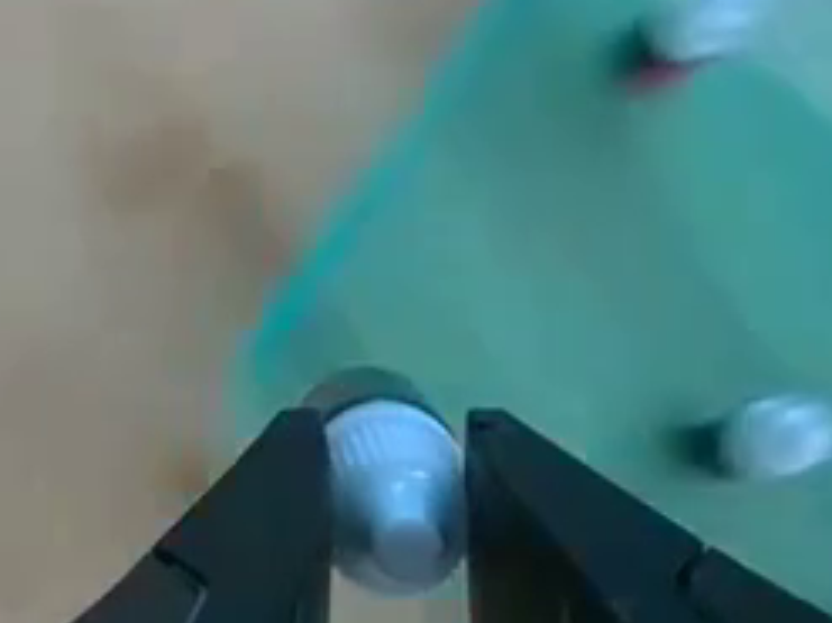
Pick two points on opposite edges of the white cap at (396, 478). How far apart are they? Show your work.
True size ~ 2.0 cm
Edge pixels: (391, 401), (405, 592)
Size in pixels = sqrt((405 - 391)**2 + (592 - 401)**2) = 192 px
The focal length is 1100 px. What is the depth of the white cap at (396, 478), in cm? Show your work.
Distance = focal length * true size / size in pixels = 1100 * 2.0 / 192 = 11.5 cm
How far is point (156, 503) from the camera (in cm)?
26.0
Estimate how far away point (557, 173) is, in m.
0.292
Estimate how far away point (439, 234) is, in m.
0.284
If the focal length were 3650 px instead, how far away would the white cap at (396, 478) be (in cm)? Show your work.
Distance = focal length * true size / size in pixels = 3650 * 2.0 / 192 = 38.0 cm
